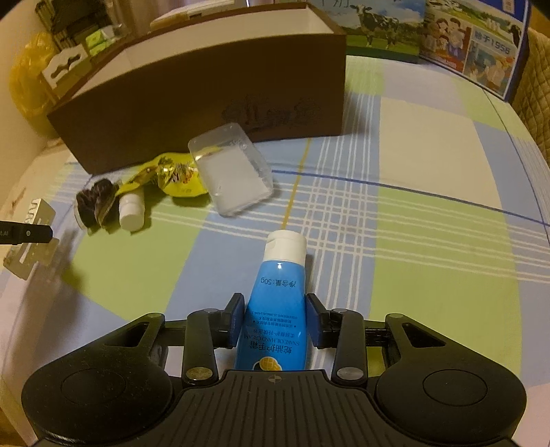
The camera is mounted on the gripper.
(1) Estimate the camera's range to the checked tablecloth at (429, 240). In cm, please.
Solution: 18.5
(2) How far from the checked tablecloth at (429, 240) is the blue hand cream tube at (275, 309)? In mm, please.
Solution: 143
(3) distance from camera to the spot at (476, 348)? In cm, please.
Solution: 13.3
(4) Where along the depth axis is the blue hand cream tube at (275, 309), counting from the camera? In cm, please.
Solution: 13.0
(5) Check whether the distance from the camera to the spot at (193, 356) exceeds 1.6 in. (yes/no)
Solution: yes
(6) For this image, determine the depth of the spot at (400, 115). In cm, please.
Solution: 27.3
